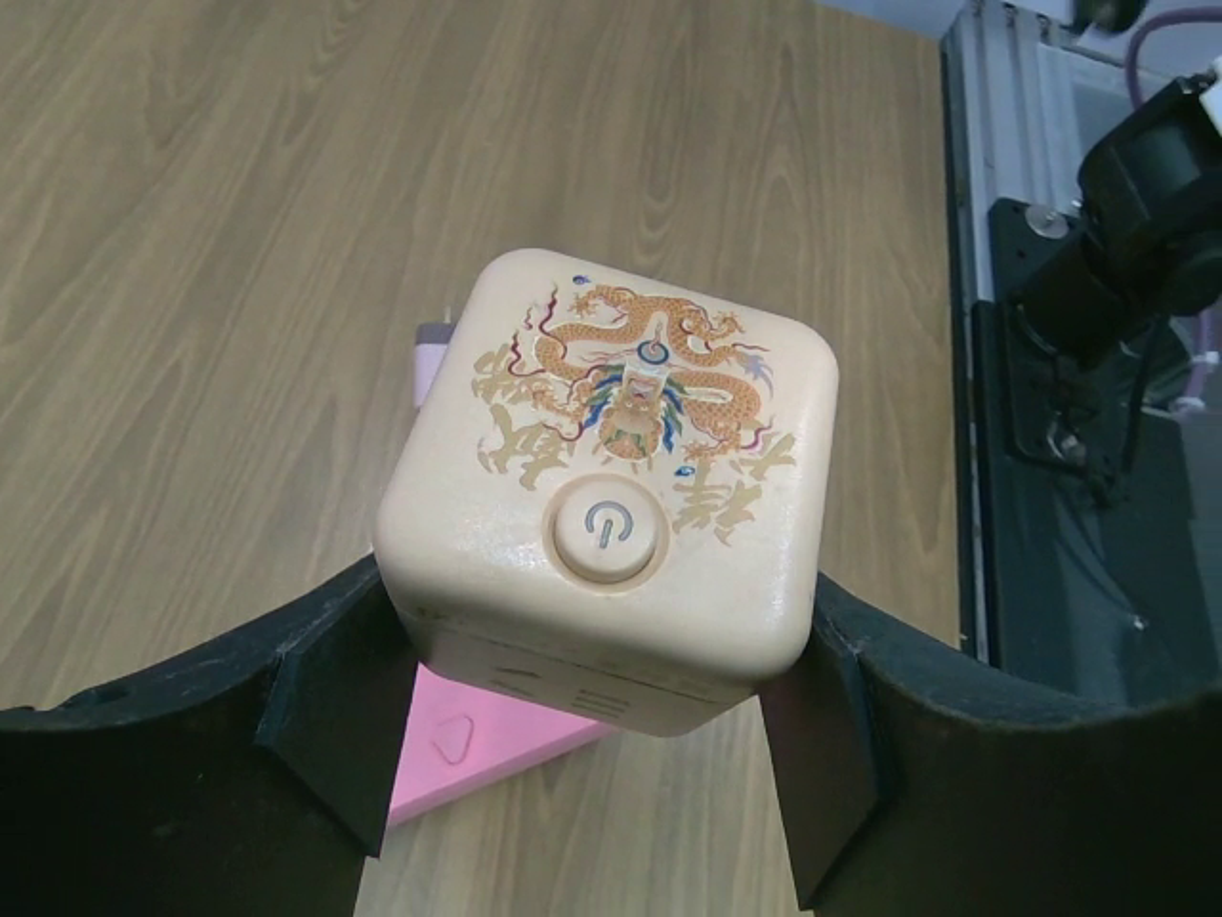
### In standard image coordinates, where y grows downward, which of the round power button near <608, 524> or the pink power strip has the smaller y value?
The round power button

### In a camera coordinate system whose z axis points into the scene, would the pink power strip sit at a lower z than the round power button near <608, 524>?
No

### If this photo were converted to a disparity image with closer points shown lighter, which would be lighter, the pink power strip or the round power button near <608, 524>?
The round power button

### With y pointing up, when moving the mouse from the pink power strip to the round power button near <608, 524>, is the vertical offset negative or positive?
Positive

